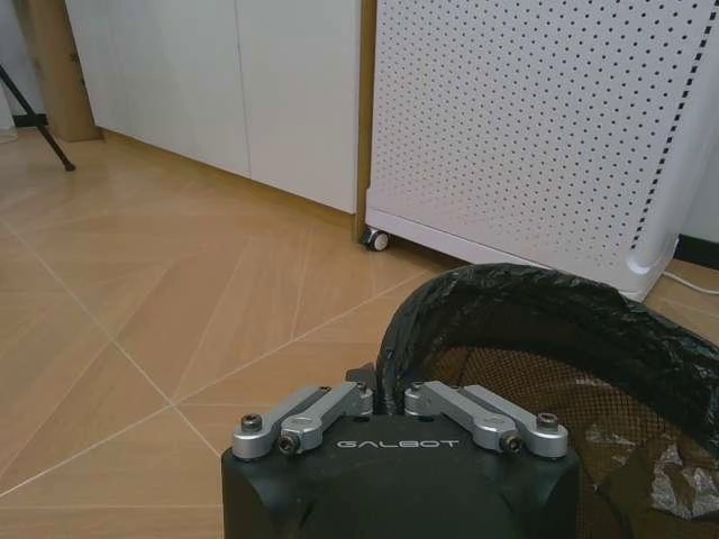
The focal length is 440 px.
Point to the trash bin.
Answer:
(539, 372)

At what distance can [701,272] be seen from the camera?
0.959m

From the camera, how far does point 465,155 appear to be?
781 mm

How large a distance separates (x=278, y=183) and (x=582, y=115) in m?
0.765

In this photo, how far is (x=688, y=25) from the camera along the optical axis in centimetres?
52.2

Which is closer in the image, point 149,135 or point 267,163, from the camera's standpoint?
point 267,163

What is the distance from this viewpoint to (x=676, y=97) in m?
0.552

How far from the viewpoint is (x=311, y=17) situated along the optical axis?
2.958 ft

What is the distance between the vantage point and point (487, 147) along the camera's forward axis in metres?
0.747

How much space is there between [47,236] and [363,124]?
81.2cm

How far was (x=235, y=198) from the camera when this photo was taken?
1.327 metres

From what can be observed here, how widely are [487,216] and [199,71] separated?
938 mm

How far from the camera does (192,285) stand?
0.867 m

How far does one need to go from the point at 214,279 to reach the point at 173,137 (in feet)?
2.712

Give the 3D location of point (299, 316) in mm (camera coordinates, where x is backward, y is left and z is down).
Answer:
(-776, 107, 67)

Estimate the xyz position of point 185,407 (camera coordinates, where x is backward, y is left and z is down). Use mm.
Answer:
(-582, 229, 170)

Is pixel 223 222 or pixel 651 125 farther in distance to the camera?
pixel 223 222

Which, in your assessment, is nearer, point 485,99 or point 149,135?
point 485,99
